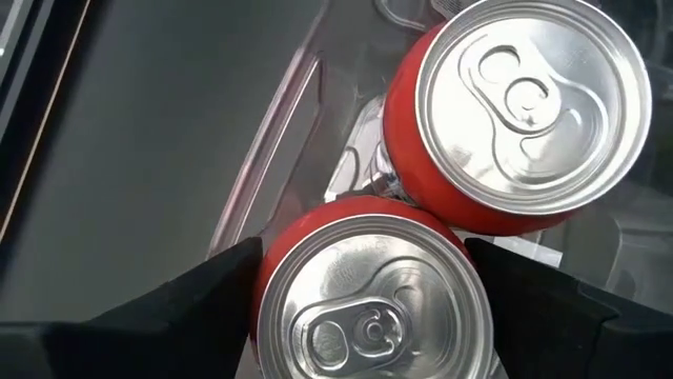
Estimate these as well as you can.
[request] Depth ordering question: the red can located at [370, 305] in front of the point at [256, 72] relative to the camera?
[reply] Yes
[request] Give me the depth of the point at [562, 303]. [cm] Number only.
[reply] 7
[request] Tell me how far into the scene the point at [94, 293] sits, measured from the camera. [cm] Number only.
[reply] 21
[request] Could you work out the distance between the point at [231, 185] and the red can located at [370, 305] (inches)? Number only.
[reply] 6
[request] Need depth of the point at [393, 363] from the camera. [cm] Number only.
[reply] 7
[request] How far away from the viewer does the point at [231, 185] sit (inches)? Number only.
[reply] 8
